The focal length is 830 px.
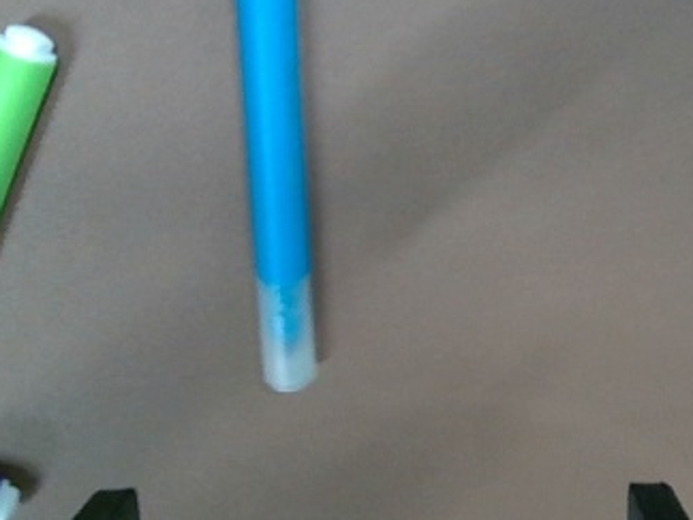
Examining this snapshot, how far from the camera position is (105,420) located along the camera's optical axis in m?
0.274

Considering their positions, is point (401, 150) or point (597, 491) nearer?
point (401, 150)

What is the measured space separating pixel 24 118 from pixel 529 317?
0.525ft

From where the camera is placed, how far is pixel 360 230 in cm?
25.4

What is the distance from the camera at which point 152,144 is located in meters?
0.242

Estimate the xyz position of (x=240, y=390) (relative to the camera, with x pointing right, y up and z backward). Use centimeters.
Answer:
(-3.3, -4.1, -27.3)

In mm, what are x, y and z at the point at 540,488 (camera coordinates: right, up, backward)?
(68, -80, -291)

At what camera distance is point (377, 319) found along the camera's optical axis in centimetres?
26.5

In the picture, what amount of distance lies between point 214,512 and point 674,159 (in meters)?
0.190

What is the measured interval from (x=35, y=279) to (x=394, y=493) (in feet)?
0.444

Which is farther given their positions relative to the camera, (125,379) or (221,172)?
(125,379)

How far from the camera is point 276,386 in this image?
26.4cm

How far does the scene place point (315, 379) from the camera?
273mm

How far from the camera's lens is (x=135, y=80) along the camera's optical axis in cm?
23.5

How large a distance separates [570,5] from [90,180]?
0.147 metres

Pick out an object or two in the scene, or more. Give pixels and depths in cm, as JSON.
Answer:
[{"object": "blue marker", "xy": [274, 155], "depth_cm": 23.0}]

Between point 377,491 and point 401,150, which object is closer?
point 401,150

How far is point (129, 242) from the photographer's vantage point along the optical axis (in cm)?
25.3
